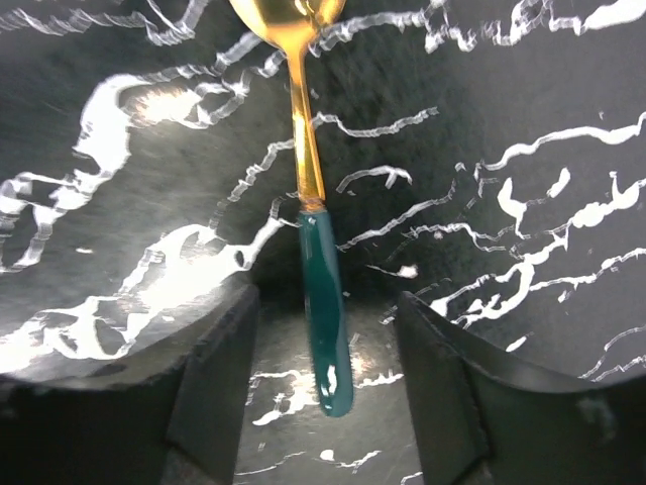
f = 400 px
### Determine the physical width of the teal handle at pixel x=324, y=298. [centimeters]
1.4 cm

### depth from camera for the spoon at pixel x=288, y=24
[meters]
0.128 m

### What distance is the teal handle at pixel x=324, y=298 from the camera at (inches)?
5.8 in

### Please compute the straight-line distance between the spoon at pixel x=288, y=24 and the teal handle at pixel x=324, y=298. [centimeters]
9.4 cm

